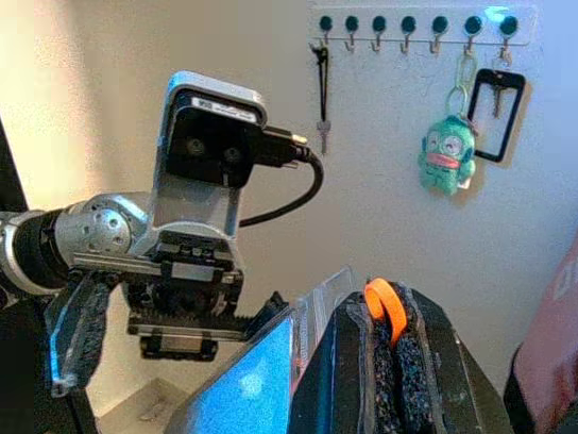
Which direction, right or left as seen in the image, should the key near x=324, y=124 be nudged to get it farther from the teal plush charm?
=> left
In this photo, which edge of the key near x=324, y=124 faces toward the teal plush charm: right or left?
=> right
